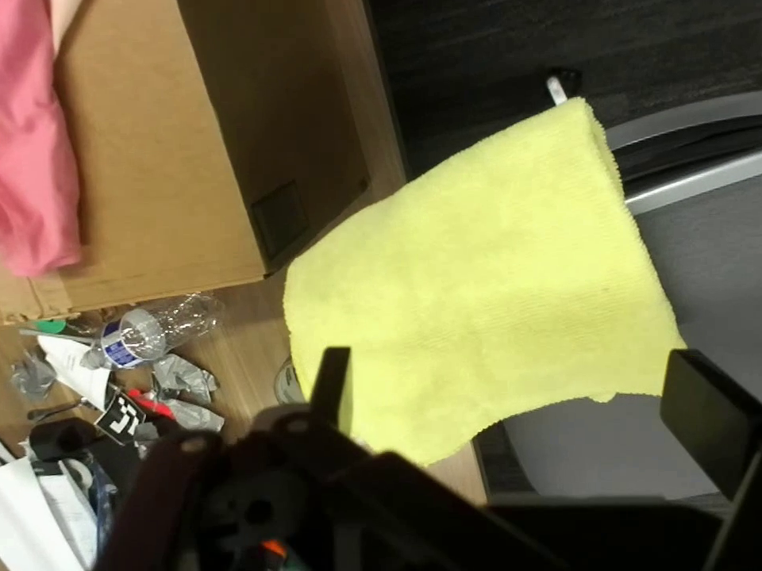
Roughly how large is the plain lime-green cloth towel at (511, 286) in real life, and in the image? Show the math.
True size ≈ 16.4 cm
Opposite edges: (296, 369), (639, 238)
Size in the image = sqrt((639 - 296)^2 + (369 - 238)^2) = 367 px
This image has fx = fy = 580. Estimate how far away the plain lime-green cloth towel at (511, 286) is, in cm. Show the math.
Depth = focal length * true size / size in the image = 580 * 16.4 / 367 = 25.9 cm
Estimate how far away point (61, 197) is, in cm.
35.9
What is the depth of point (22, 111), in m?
0.34
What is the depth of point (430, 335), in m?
0.26
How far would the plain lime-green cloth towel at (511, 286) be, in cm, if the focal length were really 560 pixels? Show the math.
Depth = focal length * true size / size in the image = 560 * 16.4 / 367 = 25.0 cm
